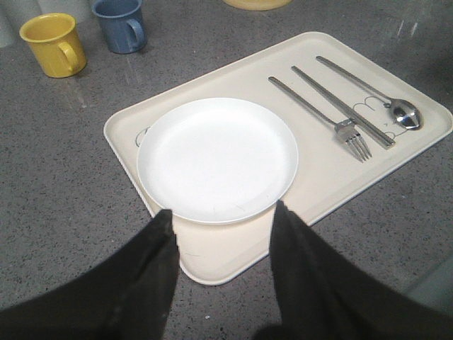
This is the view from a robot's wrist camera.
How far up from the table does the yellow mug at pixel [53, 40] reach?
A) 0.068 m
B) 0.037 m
A) 0.068 m
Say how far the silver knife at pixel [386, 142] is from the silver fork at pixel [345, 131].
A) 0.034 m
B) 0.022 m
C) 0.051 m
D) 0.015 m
C) 0.051 m
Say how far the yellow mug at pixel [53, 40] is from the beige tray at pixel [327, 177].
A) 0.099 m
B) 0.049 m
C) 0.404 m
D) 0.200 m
C) 0.404 m
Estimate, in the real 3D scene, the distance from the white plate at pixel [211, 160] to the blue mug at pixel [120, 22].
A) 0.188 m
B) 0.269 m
B) 0.269 m
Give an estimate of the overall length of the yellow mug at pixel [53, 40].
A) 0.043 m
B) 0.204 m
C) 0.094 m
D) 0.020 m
C) 0.094 m
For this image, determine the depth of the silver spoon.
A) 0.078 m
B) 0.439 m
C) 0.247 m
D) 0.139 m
B) 0.439 m
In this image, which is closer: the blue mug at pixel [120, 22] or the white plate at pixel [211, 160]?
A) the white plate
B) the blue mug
A) the white plate
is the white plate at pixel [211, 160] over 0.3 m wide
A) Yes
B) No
B) No
